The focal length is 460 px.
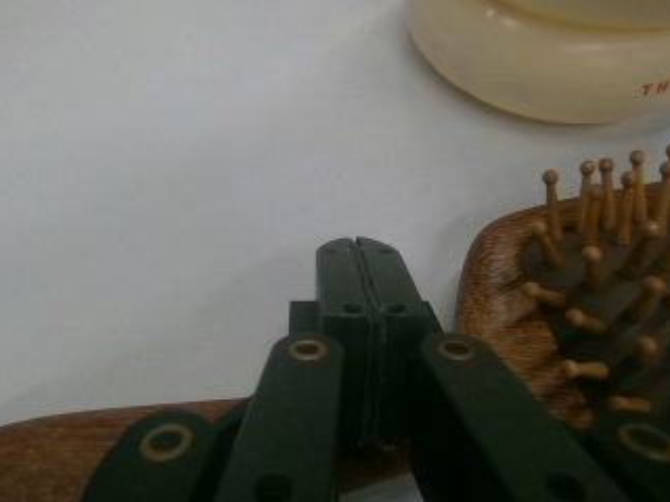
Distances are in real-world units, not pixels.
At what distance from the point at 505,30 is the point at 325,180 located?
0.064 meters

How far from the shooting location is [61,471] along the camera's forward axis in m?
0.081

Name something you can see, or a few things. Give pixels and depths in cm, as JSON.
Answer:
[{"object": "brown handle", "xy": [19, 448], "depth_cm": 8.5}]

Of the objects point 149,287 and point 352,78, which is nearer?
point 149,287

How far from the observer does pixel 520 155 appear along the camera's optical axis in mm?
142

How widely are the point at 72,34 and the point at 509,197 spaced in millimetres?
167

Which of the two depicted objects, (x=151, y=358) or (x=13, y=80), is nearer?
(x=151, y=358)

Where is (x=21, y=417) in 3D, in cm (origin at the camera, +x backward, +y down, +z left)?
(-9.7, 3.8, 7.1)

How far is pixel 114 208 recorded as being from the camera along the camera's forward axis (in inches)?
4.98

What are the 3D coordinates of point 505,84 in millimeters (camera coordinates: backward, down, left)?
(-135, -49, -49)

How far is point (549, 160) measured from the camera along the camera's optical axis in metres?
0.142

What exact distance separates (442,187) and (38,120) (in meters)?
0.131

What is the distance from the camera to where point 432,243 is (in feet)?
0.411

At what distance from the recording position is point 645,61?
0.124 meters

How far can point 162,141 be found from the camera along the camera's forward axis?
0.140 meters

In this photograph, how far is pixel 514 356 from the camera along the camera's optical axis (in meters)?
0.091

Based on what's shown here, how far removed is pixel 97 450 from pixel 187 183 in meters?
0.077

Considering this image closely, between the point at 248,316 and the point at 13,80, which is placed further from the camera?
the point at 13,80
